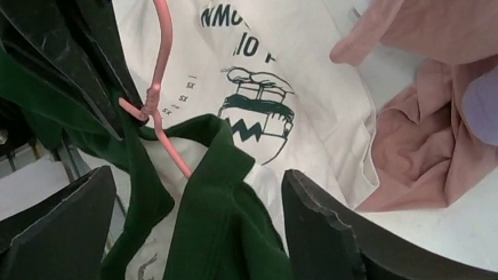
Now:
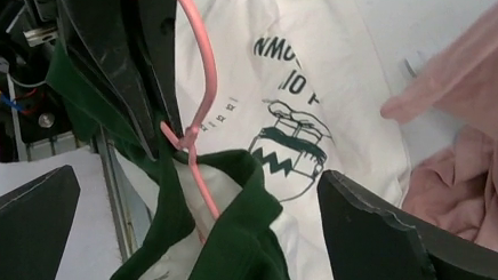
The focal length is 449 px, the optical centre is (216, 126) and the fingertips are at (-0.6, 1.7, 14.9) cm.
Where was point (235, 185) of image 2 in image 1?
[204, 148]
